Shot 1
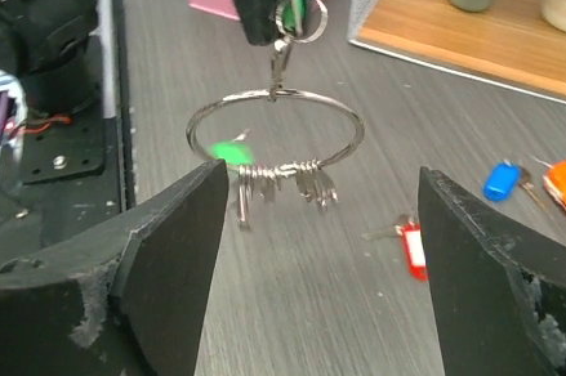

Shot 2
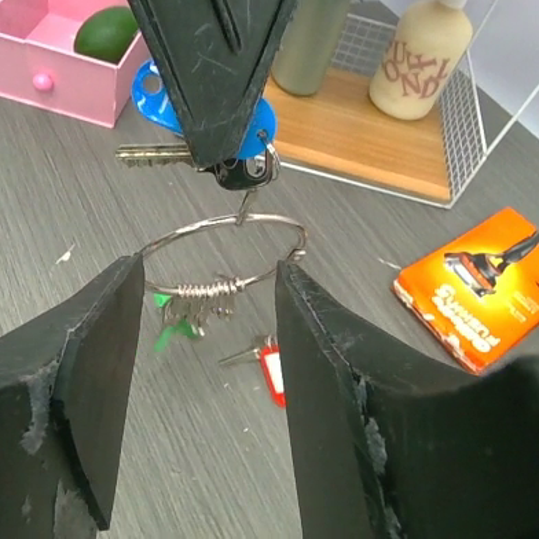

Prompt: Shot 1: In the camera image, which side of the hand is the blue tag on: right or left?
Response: right

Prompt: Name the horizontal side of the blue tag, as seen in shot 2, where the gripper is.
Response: right

